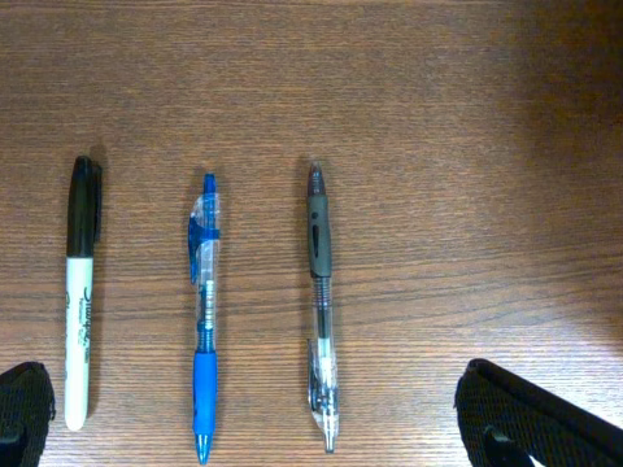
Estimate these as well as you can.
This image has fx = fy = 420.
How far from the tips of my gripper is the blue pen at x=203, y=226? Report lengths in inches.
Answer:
The distance from the fingertips to the blue pen at x=203, y=226 is 4.8 inches.
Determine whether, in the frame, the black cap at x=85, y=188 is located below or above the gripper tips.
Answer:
In the frame, the black cap at x=85, y=188 is above the gripper tips.
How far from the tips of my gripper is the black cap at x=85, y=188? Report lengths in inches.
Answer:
The distance from the fingertips to the black cap at x=85, y=188 is 6.0 inches.
